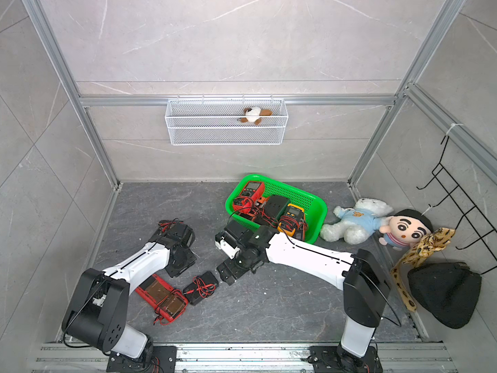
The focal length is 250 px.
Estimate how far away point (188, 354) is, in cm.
76.3
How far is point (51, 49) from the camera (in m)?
0.79
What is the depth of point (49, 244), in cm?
81.2
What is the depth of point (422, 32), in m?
0.78
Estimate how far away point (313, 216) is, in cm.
104.7
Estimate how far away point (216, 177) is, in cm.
125.9
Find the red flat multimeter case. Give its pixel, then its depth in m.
(168, 303), 0.818 m
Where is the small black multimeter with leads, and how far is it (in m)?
(202, 286), 0.855 m
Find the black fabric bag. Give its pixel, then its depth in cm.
(451, 291), 67.1 cm
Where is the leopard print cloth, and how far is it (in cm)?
(422, 248), 77.1 cm
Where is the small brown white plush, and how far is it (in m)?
(251, 114), 0.884 m
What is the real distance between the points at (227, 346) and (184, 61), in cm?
93.8
